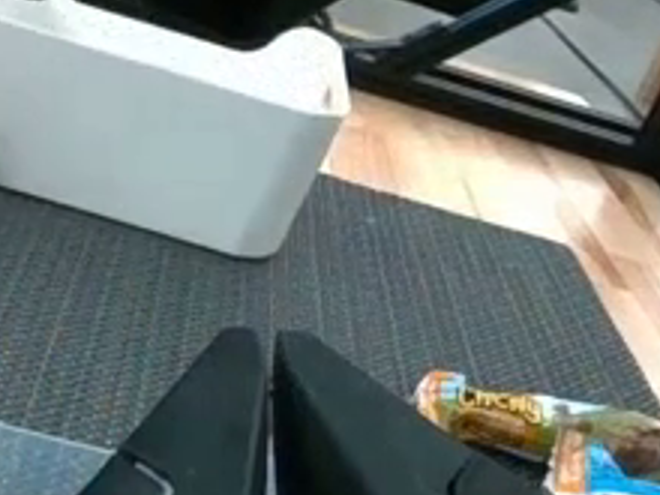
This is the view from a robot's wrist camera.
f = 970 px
Say whether the surface at <655, 190> sits closer to the lens than the surface at <391, 373> does.
[A] No
[B] Yes
[A] No

Is the surface at <154, 400> less than 30cm from the camera?
[A] No
[B] Yes
[A] No

How far would I have to move to get from the surface at <637, 154> to the surface at <391, 373> in a straight line?
[A] 22.8cm
[B] 91.3cm
[C] 45.6cm
[D] 182.5cm
[C] 45.6cm

How far is the surface at <637, 154> from where the picture was taken?
[A] 54.4cm
[B] 83.0cm
[B] 83.0cm

How far is the surface at <220, 145> from me, looking through this camera?
[A] 11.7cm
[B] 22.8cm
[C] 44.2cm
[D] 6.0cm
[C] 44.2cm

The surface at <256, 286> vs the surface at <466, 178>: is the first one nearer the camera?
[A] No
[B] Yes
[B] Yes

